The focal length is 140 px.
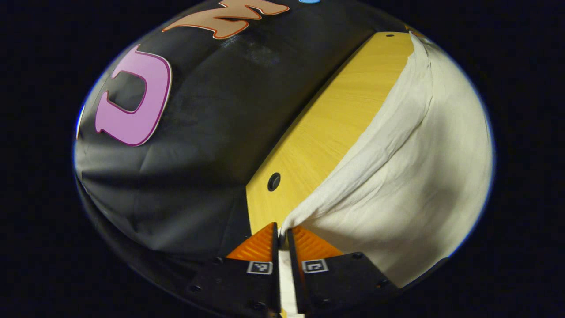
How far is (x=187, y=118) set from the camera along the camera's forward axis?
0.261 meters

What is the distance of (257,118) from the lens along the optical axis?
0.351 meters

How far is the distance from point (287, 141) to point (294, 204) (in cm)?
21.2

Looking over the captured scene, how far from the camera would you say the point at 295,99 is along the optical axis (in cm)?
36.8

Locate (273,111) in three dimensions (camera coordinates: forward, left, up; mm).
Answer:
(363, 24, 152)

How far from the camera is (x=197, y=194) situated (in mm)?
367

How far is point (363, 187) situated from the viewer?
0.140 m

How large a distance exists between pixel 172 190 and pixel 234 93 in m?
0.350

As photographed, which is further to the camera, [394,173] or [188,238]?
[188,238]

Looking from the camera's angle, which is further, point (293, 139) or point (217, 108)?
point (293, 139)

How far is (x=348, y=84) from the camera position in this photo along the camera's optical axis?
0.284 meters

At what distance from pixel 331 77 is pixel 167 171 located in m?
0.588

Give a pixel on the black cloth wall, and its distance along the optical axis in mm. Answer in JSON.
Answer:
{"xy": [198, 132], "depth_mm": 294}

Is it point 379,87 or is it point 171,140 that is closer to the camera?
point 379,87

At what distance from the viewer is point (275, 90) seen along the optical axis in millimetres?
326

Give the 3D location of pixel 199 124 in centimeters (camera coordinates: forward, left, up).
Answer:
(28.5, 19.7, 10.0)

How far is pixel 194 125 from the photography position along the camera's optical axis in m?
0.279

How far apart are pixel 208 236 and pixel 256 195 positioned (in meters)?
0.281
